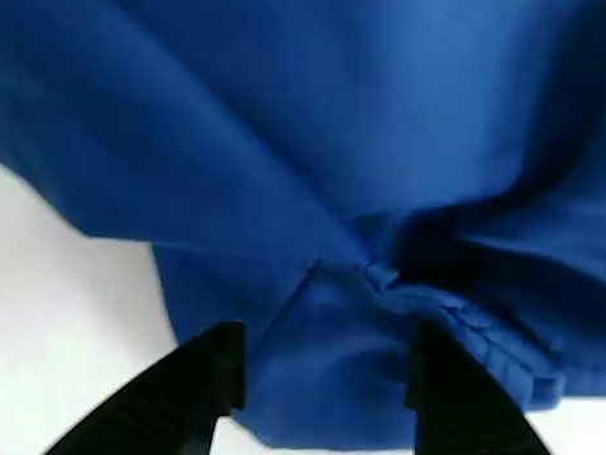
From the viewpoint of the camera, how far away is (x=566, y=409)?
0.22 metres

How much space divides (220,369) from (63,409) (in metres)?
0.13

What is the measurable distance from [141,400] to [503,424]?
0.205ft

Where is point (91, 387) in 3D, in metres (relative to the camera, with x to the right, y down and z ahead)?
(-0.079, 0.060, 0.213)

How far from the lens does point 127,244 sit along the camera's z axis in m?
0.20

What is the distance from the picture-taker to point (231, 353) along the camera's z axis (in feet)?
0.41

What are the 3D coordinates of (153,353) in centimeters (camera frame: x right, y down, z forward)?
(-5.5, 4.6, 21.0)

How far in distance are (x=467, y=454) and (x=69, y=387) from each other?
16.8 cm

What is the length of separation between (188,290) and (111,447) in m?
0.10

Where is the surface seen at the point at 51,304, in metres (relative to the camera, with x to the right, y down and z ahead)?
(-0.089, 0.027, 0.201)

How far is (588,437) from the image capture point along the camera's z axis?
224 millimetres

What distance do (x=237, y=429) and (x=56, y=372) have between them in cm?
7.1

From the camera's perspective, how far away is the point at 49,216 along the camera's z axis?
192 mm

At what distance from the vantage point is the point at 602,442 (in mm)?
224

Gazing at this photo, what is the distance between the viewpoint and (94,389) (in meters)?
0.21

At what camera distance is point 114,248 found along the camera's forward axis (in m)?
0.20

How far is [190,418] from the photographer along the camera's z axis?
9.8cm
